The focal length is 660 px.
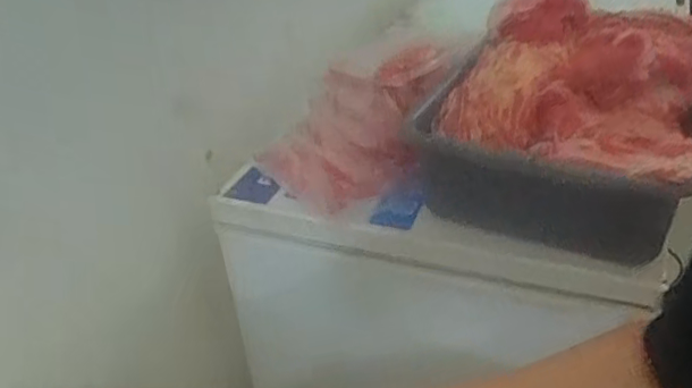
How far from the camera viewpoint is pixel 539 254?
0.862 metres

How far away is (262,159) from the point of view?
1.057 metres

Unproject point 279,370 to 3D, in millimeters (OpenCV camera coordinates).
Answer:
(-109, 291, 1108)

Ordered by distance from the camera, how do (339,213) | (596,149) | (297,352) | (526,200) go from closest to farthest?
(596,149) → (526,200) → (339,213) → (297,352)

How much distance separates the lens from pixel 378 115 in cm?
96.2

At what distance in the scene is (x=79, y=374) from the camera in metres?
0.948

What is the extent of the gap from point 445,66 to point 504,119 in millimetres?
151

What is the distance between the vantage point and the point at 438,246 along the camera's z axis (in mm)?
888

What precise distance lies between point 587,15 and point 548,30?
7.0cm

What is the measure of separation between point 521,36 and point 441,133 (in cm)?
19.3

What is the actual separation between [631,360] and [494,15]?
0.578 meters

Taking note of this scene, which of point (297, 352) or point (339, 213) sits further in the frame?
point (297, 352)

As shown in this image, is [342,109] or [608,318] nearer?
[608,318]

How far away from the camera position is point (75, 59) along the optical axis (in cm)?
81.7

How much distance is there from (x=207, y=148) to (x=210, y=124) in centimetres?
7.4

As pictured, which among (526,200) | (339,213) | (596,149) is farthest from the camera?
(339,213)

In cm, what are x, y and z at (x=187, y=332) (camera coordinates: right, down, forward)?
(-24.4, 21.5, 104.7)

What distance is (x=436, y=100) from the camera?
2.955 ft

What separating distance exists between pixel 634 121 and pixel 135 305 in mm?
732

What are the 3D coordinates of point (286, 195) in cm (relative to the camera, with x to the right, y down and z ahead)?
(-8.8, 0.2, 99.2)

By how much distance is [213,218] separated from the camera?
100.2cm

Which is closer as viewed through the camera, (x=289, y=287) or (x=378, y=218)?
(x=378, y=218)

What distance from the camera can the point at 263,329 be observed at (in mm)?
1079
